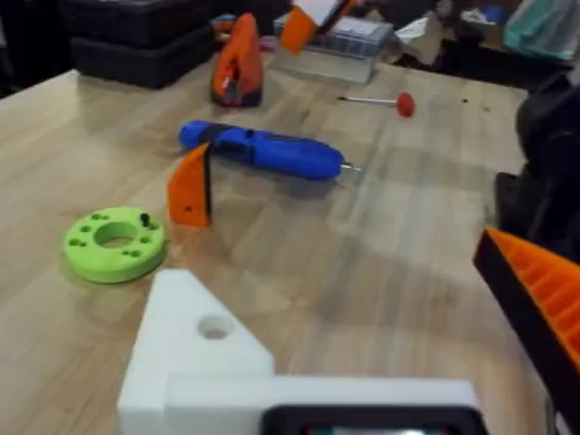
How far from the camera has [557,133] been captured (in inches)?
15.25

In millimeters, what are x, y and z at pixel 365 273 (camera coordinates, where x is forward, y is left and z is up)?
(412, -70, -52)

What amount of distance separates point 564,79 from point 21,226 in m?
0.527

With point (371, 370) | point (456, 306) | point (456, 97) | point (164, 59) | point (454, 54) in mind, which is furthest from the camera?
point (454, 54)

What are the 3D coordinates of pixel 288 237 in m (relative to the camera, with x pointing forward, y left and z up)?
(0.444, 0.002, -0.020)

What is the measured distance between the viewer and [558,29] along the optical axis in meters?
1.487

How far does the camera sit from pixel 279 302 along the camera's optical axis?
0.373m

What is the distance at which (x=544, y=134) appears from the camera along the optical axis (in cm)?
39.7

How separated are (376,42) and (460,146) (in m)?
0.254

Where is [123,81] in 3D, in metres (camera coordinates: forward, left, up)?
(0.722, 0.276, 0.225)

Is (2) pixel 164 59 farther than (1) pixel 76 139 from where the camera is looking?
Yes

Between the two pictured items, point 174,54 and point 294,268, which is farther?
point 174,54

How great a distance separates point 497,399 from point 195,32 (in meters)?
0.725

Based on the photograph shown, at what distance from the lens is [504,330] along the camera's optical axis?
37.4 cm

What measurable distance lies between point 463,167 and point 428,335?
31.0 centimetres

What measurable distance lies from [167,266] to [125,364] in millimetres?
104

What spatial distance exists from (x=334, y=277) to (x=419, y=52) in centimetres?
138.5

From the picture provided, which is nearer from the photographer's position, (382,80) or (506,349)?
(506,349)

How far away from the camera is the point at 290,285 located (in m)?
0.391

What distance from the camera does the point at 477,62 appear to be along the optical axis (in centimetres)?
168.7

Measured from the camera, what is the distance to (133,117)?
0.628 meters

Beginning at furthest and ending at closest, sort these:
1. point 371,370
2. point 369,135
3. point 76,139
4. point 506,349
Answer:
point 369,135, point 76,139, point 506,349, point 371,370

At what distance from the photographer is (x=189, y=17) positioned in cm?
75.4
